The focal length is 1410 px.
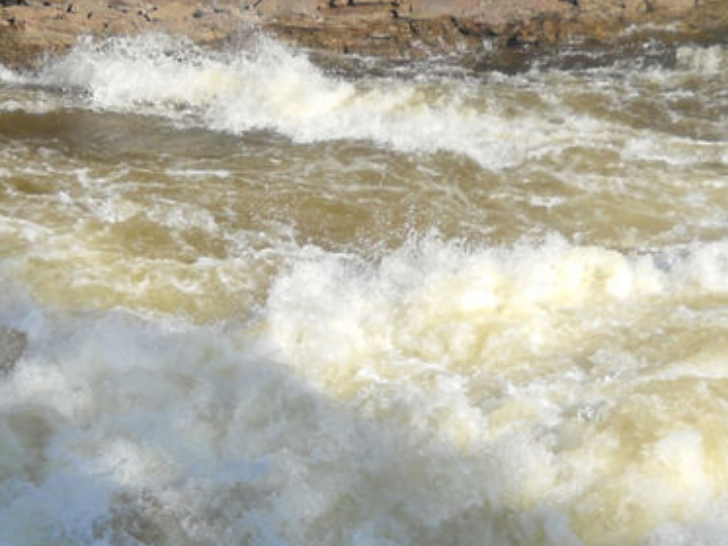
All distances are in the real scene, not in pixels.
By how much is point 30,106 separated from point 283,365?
4852mm

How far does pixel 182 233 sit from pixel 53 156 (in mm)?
1839

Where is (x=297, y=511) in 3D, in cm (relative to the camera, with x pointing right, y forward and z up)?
(-30, 645, -110)

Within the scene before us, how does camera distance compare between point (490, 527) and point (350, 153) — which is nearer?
point (490, 527)

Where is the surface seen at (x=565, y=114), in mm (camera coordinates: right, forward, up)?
(1529, 11287, 1206)

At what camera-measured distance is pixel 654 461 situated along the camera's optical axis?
6.84 metres

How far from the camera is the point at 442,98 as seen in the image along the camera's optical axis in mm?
11500

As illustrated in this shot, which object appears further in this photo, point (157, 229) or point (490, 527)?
point (157, 229)

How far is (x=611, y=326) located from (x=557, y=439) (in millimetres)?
1228

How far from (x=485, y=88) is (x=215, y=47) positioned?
251 centimetres

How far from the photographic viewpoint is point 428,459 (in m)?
6.83

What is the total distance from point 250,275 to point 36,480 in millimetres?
2296

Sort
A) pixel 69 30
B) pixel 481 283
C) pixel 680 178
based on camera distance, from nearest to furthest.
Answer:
1. pixel 481 283
2. pixel 680 178
3. pixel 69 30

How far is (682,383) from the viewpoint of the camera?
741 centimetres

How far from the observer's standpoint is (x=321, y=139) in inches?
430

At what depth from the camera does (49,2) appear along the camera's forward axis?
42.1 feet

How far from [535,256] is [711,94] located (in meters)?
3.85

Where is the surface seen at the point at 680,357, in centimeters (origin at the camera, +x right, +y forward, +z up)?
(166, 767, -46)

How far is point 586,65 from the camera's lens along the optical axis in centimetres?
1255

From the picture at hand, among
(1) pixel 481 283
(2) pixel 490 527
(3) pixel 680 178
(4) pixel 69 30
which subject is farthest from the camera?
(4) pixel 69 30

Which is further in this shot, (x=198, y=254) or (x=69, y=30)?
(x=69, y=30)

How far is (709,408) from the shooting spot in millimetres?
7233

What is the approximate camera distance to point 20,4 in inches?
506
